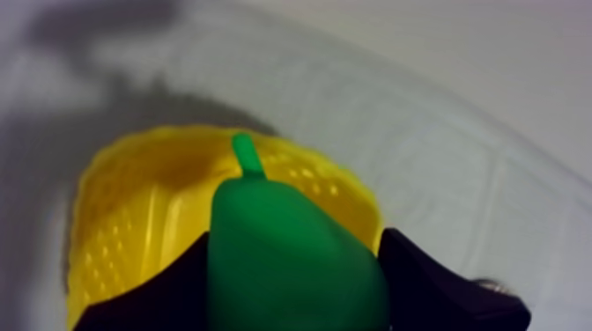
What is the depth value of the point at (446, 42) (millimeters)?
Roughly 371 millimeters

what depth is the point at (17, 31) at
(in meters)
Roughly 0.243 meters

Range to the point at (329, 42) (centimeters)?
Roughly 33.0 centimeters

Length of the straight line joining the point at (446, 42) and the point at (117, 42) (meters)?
Roughly 0.369 meters

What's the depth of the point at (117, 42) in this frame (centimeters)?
Roughly 27.5 centimeters

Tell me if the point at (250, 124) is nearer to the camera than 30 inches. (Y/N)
Y

